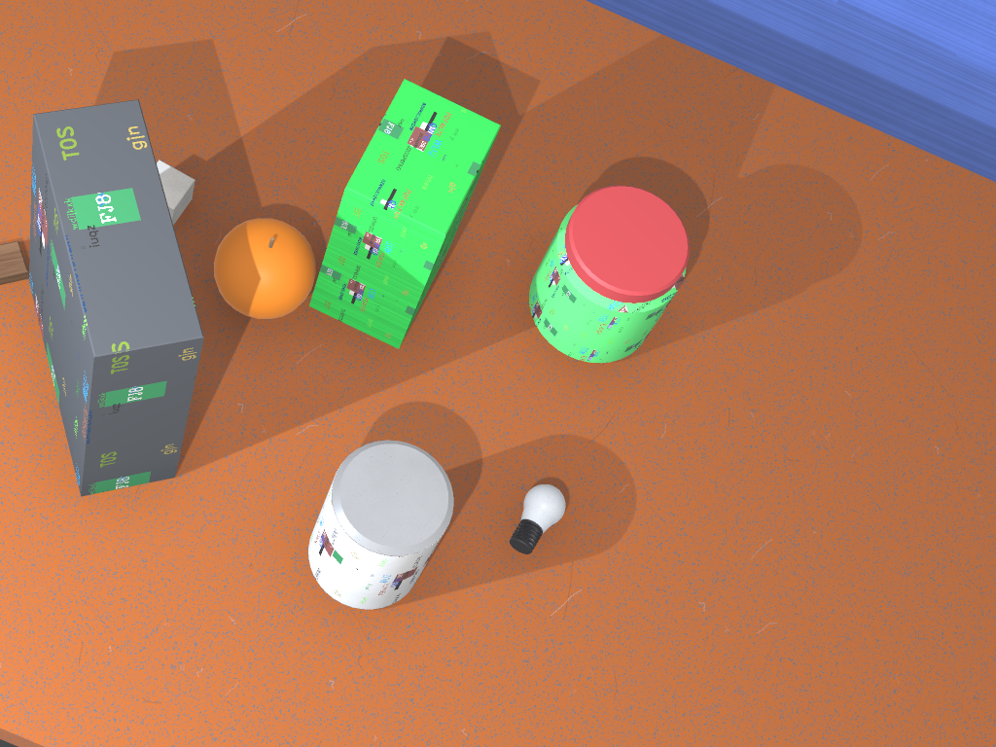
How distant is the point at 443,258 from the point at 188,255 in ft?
0.567

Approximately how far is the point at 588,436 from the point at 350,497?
23.3 cm

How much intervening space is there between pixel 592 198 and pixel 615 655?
29.9 centimetres

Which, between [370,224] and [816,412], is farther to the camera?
[816,412]

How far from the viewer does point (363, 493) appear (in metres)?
1.166

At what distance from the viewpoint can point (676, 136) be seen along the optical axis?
146.2 cm

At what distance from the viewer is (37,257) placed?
1223 mm

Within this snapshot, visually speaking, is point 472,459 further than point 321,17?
No

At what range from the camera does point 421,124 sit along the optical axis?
122.2 centimetres

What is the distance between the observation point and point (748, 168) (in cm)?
146.4

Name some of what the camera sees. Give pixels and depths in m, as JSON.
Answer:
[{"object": "can", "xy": [379, 524], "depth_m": 1.160}, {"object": "jar", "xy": [609, 273], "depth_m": 1.276}]

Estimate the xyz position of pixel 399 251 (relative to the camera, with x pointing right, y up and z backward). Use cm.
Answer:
(-6.2, 7.6, -122.9)

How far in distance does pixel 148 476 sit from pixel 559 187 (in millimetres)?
376

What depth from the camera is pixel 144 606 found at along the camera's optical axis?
1.221 metres

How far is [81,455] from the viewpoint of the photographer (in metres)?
1.198

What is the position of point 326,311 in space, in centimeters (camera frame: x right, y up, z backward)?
(-11.6, 4.2, -133.0)

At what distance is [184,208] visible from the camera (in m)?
1.341
